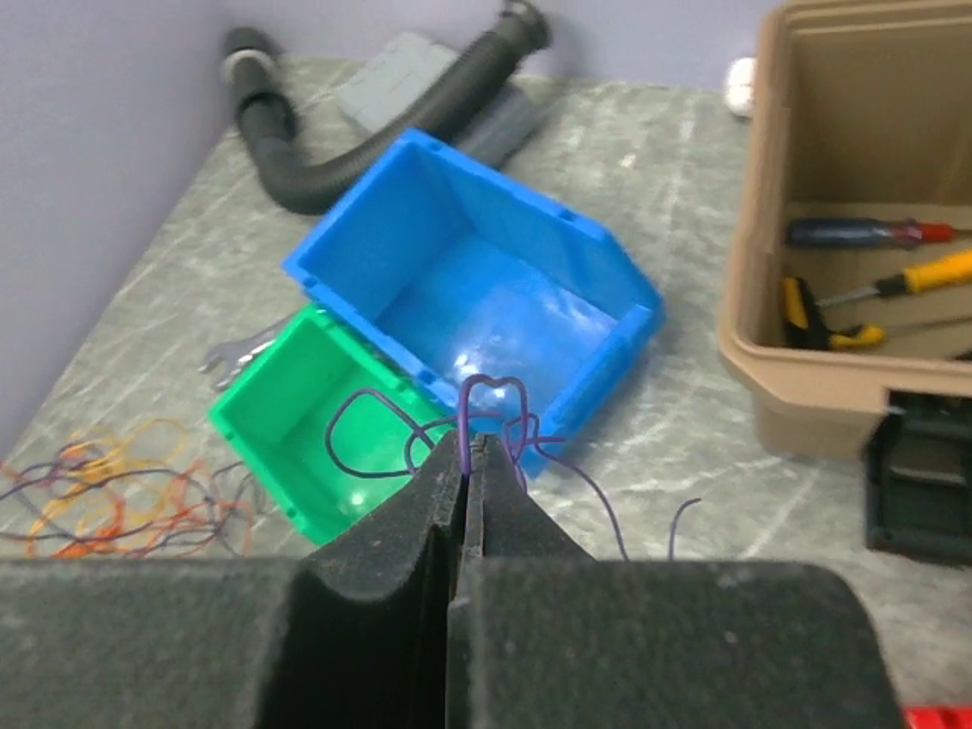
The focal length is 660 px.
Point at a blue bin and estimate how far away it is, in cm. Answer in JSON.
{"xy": [473, 277], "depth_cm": 57.8}
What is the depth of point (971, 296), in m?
0.432
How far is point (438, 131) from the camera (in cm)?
56.2
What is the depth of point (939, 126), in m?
0.403
